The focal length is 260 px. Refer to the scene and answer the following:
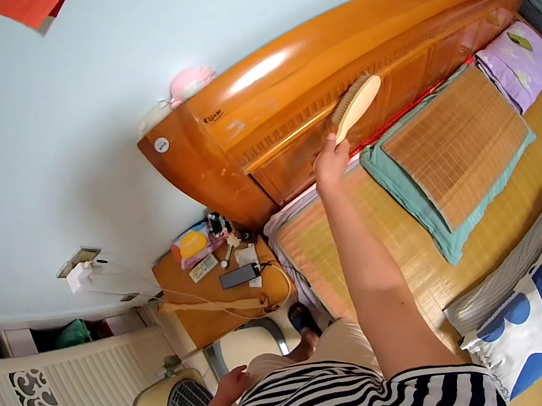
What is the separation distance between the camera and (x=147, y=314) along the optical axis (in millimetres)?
1279

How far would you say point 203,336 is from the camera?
84.0cm

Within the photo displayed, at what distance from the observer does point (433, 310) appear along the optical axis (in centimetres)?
66.0

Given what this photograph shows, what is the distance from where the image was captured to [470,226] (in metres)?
0.649

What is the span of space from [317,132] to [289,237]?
341 millimetres

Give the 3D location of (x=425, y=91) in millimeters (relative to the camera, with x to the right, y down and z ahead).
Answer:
(535, -387, 727)

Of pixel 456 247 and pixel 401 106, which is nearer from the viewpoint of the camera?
pixel 456 247

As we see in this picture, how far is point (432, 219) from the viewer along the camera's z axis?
0.667m

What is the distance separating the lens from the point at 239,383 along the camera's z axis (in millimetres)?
516

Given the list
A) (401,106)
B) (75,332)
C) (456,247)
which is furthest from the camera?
(75,332)

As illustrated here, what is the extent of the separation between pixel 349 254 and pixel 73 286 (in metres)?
0.707

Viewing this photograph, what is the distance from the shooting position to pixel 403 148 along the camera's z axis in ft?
2.245

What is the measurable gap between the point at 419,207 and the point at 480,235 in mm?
281

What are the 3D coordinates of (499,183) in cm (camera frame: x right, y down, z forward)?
(78.1, -6.5, 63.4)

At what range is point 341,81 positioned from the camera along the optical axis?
46.1 centimetres

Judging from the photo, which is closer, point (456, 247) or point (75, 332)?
point (456, 247)

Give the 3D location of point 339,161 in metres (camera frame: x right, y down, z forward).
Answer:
(0.123, -0.075, 0.450)

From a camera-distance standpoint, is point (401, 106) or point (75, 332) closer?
point (401, 106)

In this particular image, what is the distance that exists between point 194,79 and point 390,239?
26.37 inches

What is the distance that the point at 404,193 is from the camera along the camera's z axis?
703 millimetres

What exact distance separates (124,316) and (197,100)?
1.339 metres

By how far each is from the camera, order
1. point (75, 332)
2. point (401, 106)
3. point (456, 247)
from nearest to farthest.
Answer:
point (456, 247) → point (401, 106) → point (75, 332)

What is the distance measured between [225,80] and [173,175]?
7.20 inches
